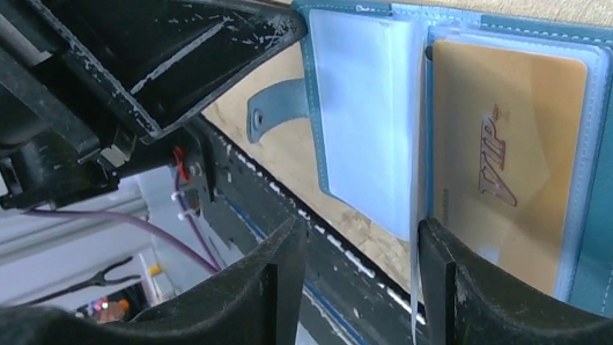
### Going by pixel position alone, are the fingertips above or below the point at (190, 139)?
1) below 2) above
1

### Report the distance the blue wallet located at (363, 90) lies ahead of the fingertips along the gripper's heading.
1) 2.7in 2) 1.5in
1

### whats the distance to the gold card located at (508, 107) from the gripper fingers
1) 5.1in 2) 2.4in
2

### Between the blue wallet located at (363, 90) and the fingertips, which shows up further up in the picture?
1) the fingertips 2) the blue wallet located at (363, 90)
2

